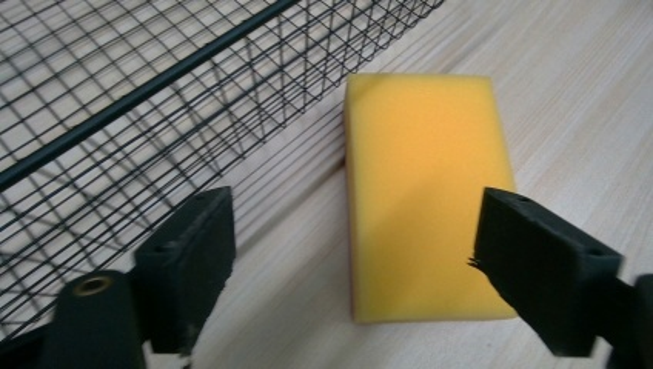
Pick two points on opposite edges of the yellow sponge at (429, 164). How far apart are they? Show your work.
Physical size ≈ 10.7 cm
Edges: (427, 75), (434, 318)
Size in pixels = √((434 - 427)² + (318 - 75)²) = 243 px
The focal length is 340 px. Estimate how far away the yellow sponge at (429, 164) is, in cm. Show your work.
Distance = focal length · physical size / size in pixels = 340 · 10.7 / 243 = 15.0 cm
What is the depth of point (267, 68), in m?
0.187
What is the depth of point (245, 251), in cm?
15.3
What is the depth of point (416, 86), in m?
0.156
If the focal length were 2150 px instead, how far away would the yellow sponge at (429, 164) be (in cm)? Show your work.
Distance = focal length · physical size / size in pixels = 2150 · 10.7 / 243 = 94.7 cm
